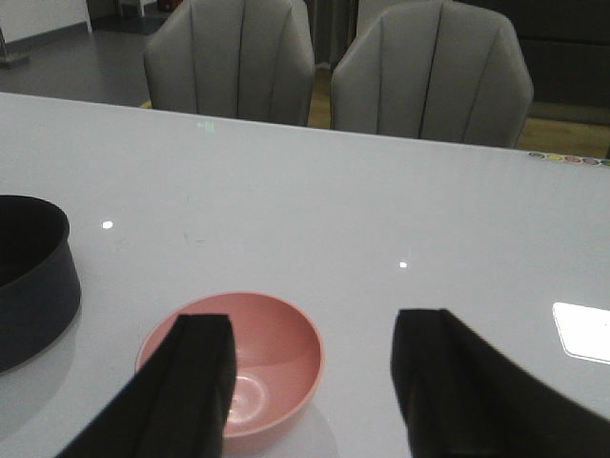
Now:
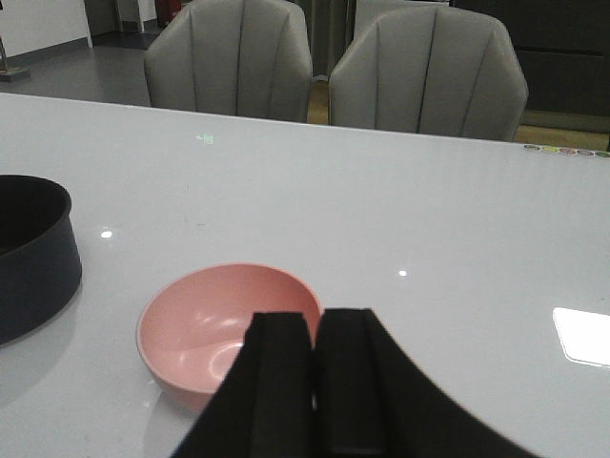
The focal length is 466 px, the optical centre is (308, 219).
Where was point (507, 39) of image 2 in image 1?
[514, 37]
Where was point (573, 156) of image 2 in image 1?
[578, 165]
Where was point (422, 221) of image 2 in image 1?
[425, 238]
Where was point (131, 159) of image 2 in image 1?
[130, 166]
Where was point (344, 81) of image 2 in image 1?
[347, 79]
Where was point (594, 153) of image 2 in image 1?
[599, 161]
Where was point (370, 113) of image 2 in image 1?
[372, 113]
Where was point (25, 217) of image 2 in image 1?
[23, 234]
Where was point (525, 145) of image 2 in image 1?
[530, 153]
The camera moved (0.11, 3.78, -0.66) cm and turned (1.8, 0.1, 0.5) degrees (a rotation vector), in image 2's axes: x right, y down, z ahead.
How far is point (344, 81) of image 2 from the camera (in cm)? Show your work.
Match in image 1: (347, 79)
Lens distortion: small
Corrected for the turn = (347, 79) rotated by (-1.8, -0.1, -0.5) degrees = (345, 95)
Parallax in y = 95 - 81 = 14 px
Pixels from centre = 95 - 219 = -124 px
Depth = (focal length · move down - pixels from centre · move ahead) / parallax = (466 · 3.78 - (-124) · (-0.66)) / 14 = (1761.48 - 81.84) / 14 = 1679.64 / 14 = 120.0 cm
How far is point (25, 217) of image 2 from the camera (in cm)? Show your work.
Match in image 1: (23, 234)
Lens distortion: small
Corrected for the turn = (23, 234) rotated by (-1.8, -0.1, -0.5) degrees = (22, 251)
Parallax in y = 251 - 217 = 34 px
Pixels from centre = 251 - 219 = 32 px
Depth = (focal length · move down - pixels from centre · move ahead) / parallax = (466 · 3.78 - 32 · (-0.66)) / 34 = (1761.48 - (-21.12)) / 34 = 1782.6 / 34 = 52.4 cm
